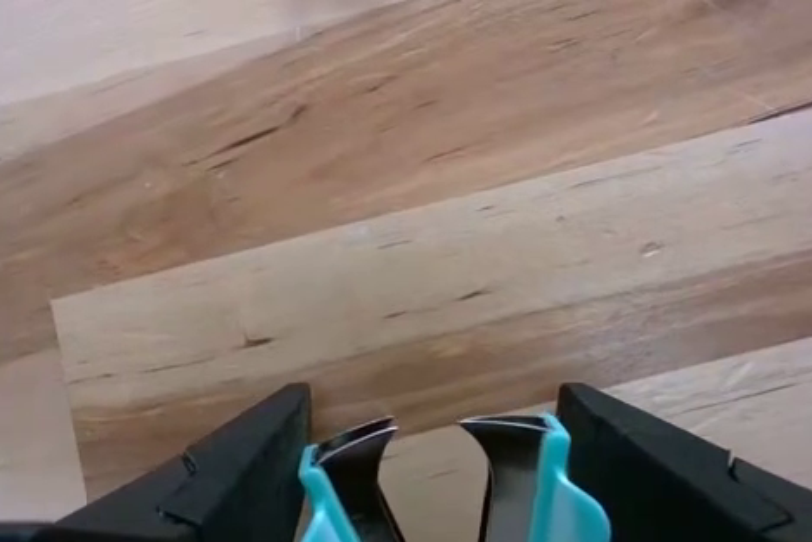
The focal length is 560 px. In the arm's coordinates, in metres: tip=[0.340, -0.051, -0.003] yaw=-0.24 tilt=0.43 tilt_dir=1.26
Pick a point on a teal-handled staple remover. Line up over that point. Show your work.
Teal-handled staple remover: pixel (516, 518)
Going straight down, the gripper lands at: (433, 415)
Error right in the image ~ 0.009 m
Error up in the image ~ -0.013 m
Image right, in the arm's axes = (cos(yaw), sin(yaw)) = (cos(-0.24), sin(-0.24)) = (0.971, -0.238)
Image up, in the arm's axes = (-sin(yaw), cos(yaw)) = (0.238, 0.971)
Move = error right * image right + error up * image up = 0.009 * (0.971, -0.238) + (-0.013) * (0.238, 0.971) = (0.006, -0.015) m
New position = tip + move = (0.340, -0.051) + (0.006, -0.015) = (0.346, -0.066) m
Distance to move = sqrt(0.006**2 + (-0.015)**2) = 0.016 m
Lined up to begin with (within 0.02 m)? 0.016 < 0.02, so yes
